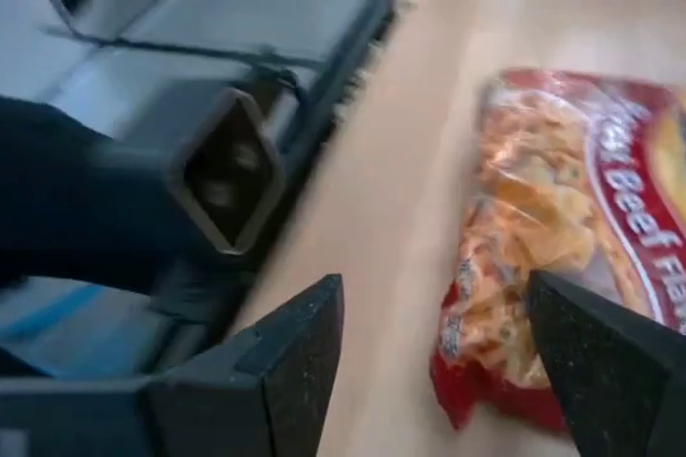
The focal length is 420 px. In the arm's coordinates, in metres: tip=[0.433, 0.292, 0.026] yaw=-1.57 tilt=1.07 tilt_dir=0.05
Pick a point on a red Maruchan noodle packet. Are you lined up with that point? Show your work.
Red Maruchan noodle packet: at (628, 201)
Going straight down, the gripper lands at: (438, 304)
Gap right in the picture ≈ 0.052 m
Gap up in the picture ≈ 0.019 m
Picture right, in the arm's axes = (cos(yaw), sin(yaw)) = (cos(-1.57), sin(-1.57)) = (0.001, -1.000)
Picture up, in the arm's axes = (-sin(yaw), cos(yaw)) = (1.000, 0.001)
Move = gap right × picture right + gap up × picture up = 0.052 × (0.001, -1.000) + 0.019 × (1.000, 0.001) = (0.019, -0.052) m
Target = tip + move = (0.433, 0.292) + (0.019, -0.052) = (0.452, 0.240) m
Distance to move = √(0.019² + (-0.052)²) = 0.055 m
Lined up (within 0.02 m)? 0.055 ≥ 0.02, so no
